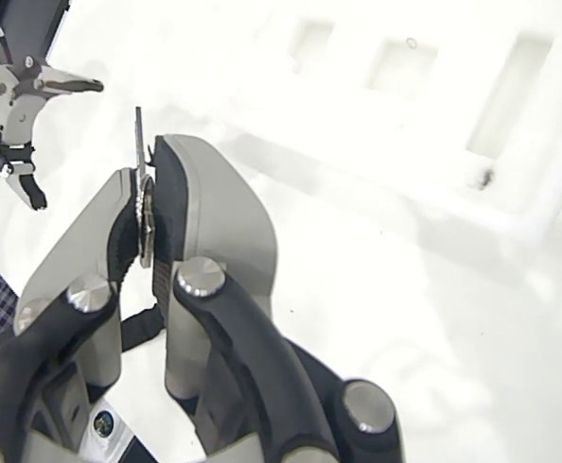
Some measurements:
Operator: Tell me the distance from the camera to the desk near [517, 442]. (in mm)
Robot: 393
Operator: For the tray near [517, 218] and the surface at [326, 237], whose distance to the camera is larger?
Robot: surface at [326, 237]
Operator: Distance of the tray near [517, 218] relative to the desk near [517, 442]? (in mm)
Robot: 167
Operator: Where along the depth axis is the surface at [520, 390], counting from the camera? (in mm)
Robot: 394
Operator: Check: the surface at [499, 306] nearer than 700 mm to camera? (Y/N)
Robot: Y
